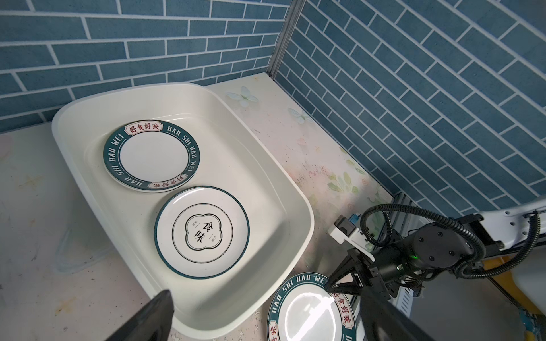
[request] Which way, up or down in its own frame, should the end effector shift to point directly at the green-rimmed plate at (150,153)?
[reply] down
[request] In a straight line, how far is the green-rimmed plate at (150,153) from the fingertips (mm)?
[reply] 430
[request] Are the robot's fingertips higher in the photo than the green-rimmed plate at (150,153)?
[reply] no
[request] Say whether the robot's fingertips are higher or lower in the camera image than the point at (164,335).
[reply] higher
